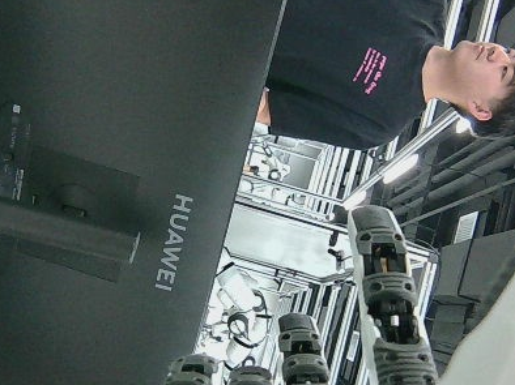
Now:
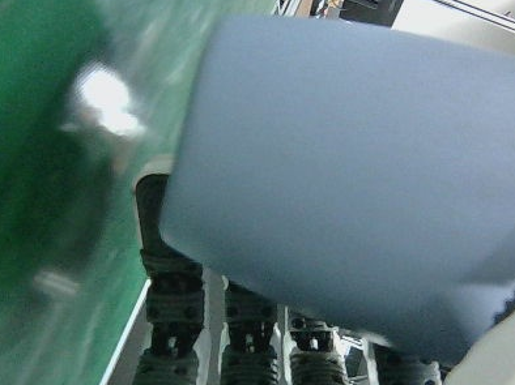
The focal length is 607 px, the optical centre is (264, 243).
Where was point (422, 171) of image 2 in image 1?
out of view
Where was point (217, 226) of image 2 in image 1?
out of view
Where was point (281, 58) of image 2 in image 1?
out of view
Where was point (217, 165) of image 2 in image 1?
out of view
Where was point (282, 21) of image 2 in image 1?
out of view
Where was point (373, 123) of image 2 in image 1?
out of view
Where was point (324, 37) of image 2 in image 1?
out of view
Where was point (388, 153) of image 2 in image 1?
out of view
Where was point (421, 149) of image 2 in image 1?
out of view
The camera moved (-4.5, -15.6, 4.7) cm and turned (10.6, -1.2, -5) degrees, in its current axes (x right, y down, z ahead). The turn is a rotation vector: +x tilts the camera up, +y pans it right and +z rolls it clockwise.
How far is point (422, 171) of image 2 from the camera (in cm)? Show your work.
In image 1: out of view, so can't triangulate
Depth by eye ≈ 9.6 cm
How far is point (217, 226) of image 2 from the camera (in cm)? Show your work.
In image 1: out of view, so can't triangulate
Depth by eye ≈ 10.9 cm
